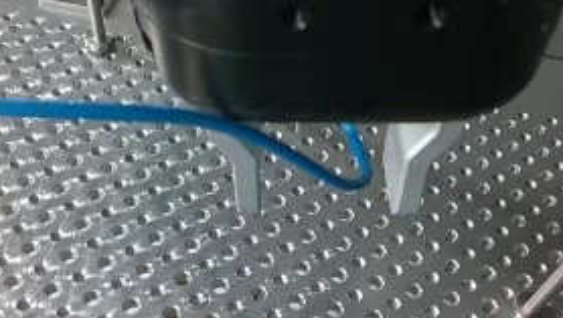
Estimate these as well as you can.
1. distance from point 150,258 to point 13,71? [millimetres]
168 millimetres
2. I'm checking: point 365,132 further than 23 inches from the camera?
No
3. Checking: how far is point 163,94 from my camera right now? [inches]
15.7 inches
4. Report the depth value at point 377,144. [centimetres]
38.8 centimetres
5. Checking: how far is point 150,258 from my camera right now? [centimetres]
32.3 centimetres
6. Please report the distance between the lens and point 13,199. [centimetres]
33.7 centimetres
